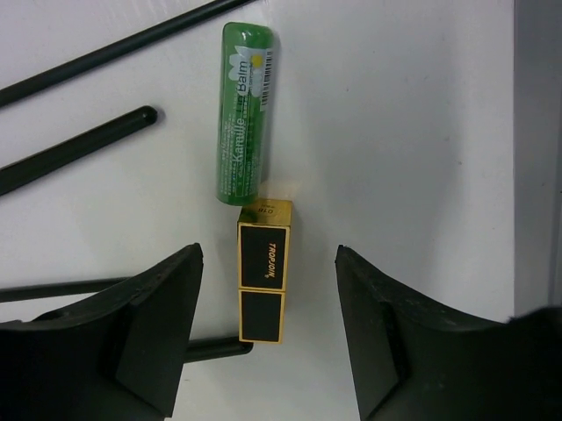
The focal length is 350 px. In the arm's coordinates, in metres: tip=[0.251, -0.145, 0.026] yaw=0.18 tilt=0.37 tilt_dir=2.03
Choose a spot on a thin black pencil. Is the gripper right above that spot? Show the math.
Thin black pencil: pixel (18, 91)
Going straight down, the gripper lands at: (268, 252)
Offset right in the image ≈ -0.104 m
Offset up in the image ≈ 0.064 m
Image right, in the arm's axes = (cos(yaw), sin(yaw)) = (cos(0.18), sin(0.18)) = (0.984, 0.179)
Image up, in the arm's axes = (-sin(yaw), cos(yaw)) = (-0.179, 0.984)
Move = offset right · image right + offset up · image up = -0.104 · (0.984, 0.179) + 0.064 · (-0.179, 0.984) = (-0.114, 0.044) m
Target = tip + move = (0.251, -0.145) + (-0.114, 0.044) = (0.137, -0.101) m
Length of the move = √((-0.114)² + 0.044²) = 0.122 m
Lined up (within 0.02 m)? 0.122 ≥ 0.02, so no
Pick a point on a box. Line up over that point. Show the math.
Box: pixel (264, 221)
Going straight down, the gripper lands at: (268, 252)
Offset right in the image ≈ -0.002 m
Offset up in the image ≈ 0.014 m
Image right, in the arm's axes = (cos(yaw), sin(yaw)) = (cos(0.18), sin(0.18)) = (0.984, 0.179)
Image up, in the arm's axes = (-sin(yaw), cos(yaw)) = (-0.179, 0.984)
Move = offset right · image right + offset up · image up = -0.002 · (0.984, 0.179) + 0.014 · (-0.179, 0.984) = (-0.004, 0.013) m
Target = tip + move = (0.251, -0.145) + (-0.004, 0.013) = (0.247, -0.132) m
Length of the move = √((-0.004)² + 0.013²) = 0.014 m
Lined up already (within 0.02 m)? 0.014 < 0.02, so yes
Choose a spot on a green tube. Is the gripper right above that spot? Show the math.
Green tube: pixel (247, 41)
Going straight down, the gripper lands at: (268, 252)
Offset right in the image ≈ -0.006 m
Offset up in the image ≈ 0.082 m
Image right, in the arm's axes = (cos(yaw), sin(yaw)) = (cos(0.18), sin(0.18)) = (0.984, 0.179)
Image up, in the arm's axes = (-sin(yaw), cos(yaw)) = (-0.179, 0.984)
Move = offset right · image right + offset up · image up = -0.006 · (0.984, 0.179) + 0.082 · (-0.179, 0.984) = (-0.021, 0.080) m
Target = tip + move = (0.251, -0.145) + (-0.021, 0.080) = (0.230, -0.065) m
Length of the move = √((-0.021)² + 0.080²) = 0.083 m
Lined up (within 0.02 m)? 0.083 ≥ 0.02, so no
